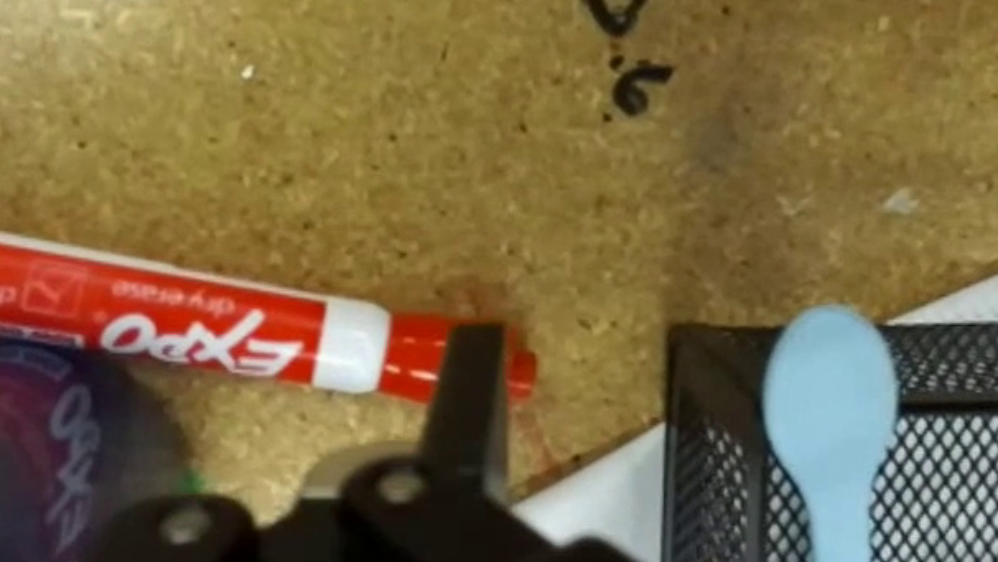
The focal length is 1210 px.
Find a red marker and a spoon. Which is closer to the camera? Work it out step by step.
Red marker: at (142, 302), depth ≈ 20.2 cm
Spoon: at (829, 414), depth ≈ 16.1 cm
Depths: 16.1 < 20.2
Closer to the camera: spoon
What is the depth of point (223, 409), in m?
0.223
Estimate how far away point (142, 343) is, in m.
0.204
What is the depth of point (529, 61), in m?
0.226
